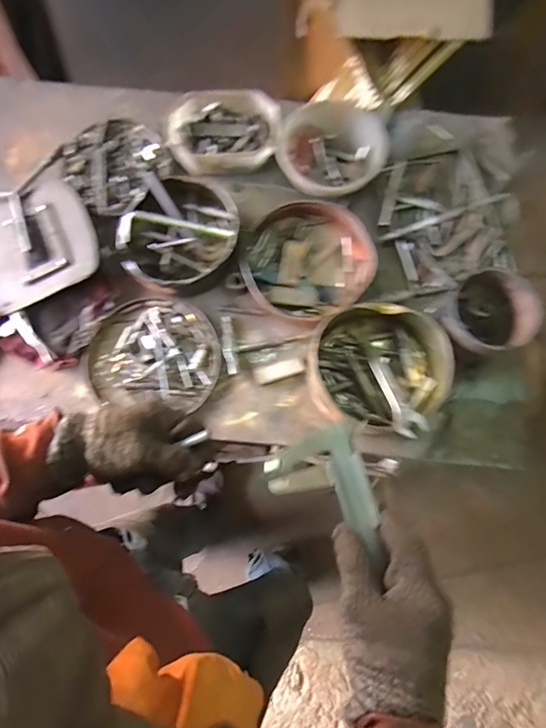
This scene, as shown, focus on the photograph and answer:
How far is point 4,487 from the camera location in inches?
13.76

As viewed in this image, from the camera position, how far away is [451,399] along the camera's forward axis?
612 millimetres

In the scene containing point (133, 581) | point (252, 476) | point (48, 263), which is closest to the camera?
point (133, 581)

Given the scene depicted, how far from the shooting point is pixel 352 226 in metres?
0.666

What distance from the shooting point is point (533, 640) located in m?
1.167

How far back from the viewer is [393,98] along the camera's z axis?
1.222m

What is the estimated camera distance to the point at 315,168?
64.7cm

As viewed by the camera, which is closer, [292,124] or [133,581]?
[133,581]

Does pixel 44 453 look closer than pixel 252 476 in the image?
Yes

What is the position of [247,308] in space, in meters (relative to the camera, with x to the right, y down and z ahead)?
(-0.042, -0.091, 0.656)

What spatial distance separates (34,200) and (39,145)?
4.69 inches

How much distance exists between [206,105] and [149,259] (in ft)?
0.931

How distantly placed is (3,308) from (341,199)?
0.573 m

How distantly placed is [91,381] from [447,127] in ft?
2.435

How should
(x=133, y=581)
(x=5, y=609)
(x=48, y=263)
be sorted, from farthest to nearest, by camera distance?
(x=48, y=263), (x=133, y=581), (x=5, y=609)

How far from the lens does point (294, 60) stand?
4.408 feet

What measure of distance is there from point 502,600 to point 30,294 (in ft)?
4.777

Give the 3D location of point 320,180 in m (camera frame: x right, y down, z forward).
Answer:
(0.077, -0.297, 0.646)

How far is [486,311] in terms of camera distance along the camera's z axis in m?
0.620

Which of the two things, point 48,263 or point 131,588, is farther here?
point 48,263

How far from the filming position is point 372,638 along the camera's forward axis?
0.978ft

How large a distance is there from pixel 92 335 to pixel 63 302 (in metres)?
0.069

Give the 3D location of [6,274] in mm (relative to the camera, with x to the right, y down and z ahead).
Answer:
(-411, -138, 617)
